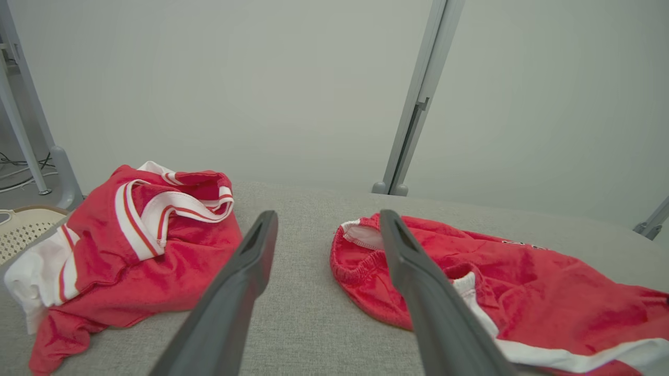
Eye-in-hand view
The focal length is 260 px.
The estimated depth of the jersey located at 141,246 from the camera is 21.0 cm.
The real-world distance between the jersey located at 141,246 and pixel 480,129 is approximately 80.1 cm.
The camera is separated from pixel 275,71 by 62.3 cm.
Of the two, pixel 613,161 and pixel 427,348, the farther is pixel 613,161.
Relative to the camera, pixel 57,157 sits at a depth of 68.7 cm.
